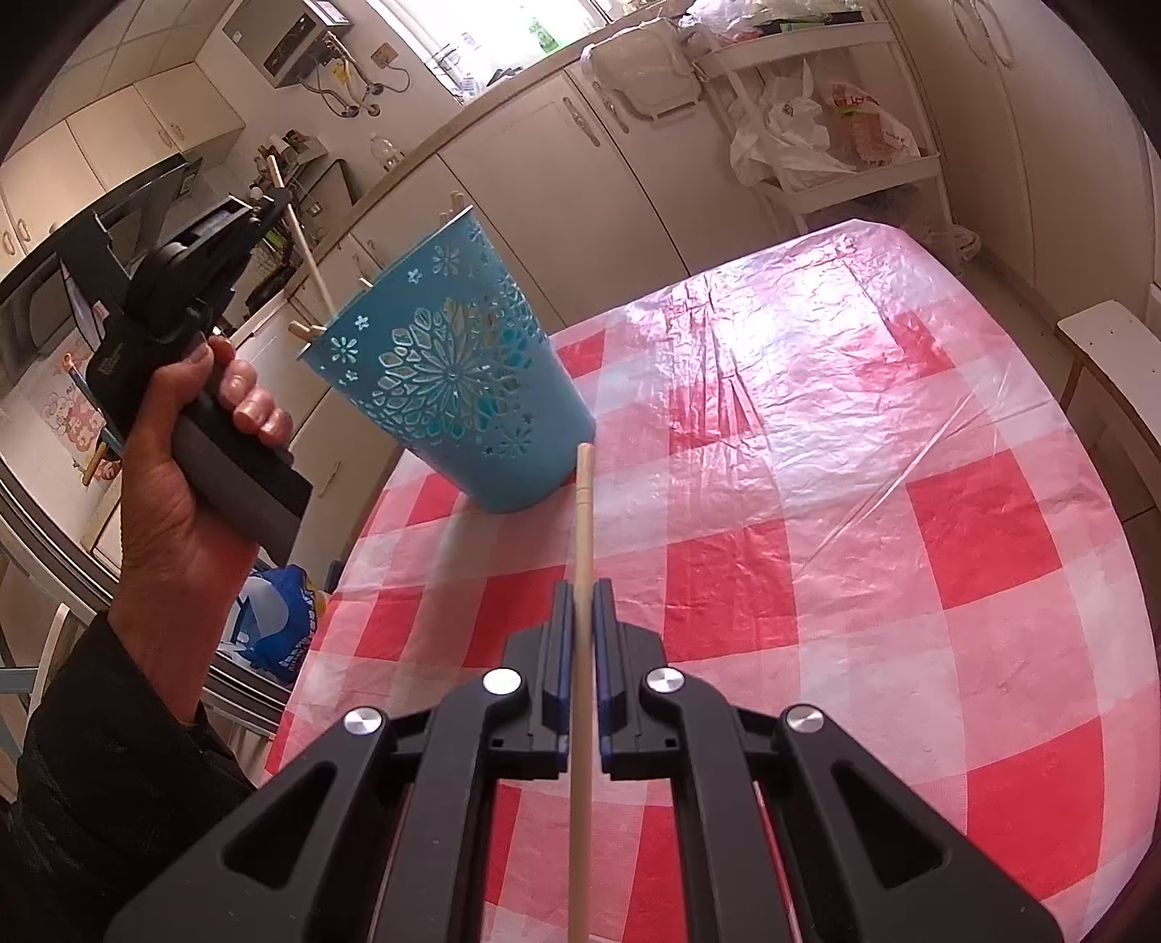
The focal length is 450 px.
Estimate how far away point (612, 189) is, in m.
0.864
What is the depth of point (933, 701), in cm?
9.6
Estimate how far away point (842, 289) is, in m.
0.236
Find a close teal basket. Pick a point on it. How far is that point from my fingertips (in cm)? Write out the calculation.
Where the fingertips would meet: pixel (587, 608), depth ≈ 12.9 cm
Close teal basket: pixel (445, 355), depth ≈ 19.7 cm
Forward = object depth − fingertip depth = 19.7 − 12.9 = 6.8 cm
Right of the fingertips ≈ -6.6 cm
Down from the fingertips ≈ -9.8 cm
Straight-line distance = √(forward² + right² + down²) = √(6.8² + (-6.6)² + (-9.8)²) = 13.6 cm
